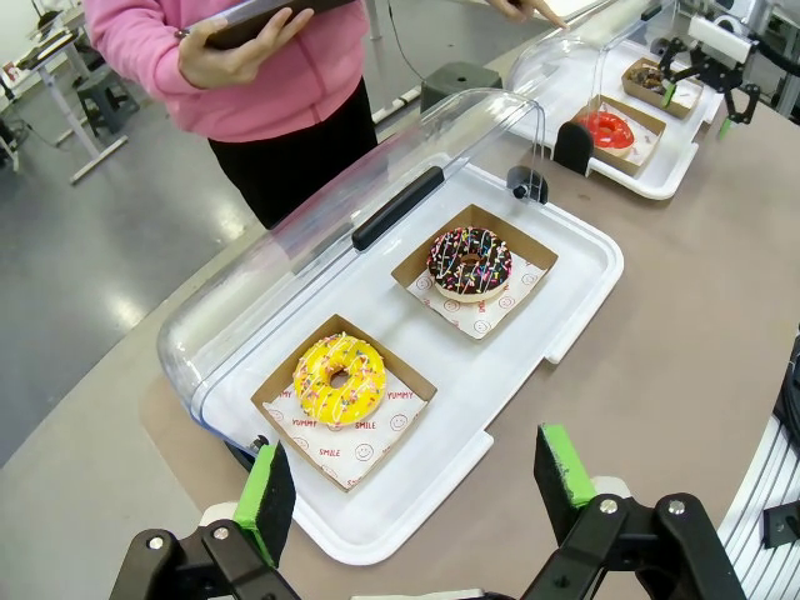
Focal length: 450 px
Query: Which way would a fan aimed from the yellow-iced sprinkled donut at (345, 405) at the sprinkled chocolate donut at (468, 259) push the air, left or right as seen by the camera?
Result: Right.
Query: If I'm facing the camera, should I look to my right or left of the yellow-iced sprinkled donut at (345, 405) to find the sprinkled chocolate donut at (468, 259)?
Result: Left.
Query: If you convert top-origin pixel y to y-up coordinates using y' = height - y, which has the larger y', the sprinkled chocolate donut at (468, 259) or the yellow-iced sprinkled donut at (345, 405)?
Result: The sprinkled chocolate donut.
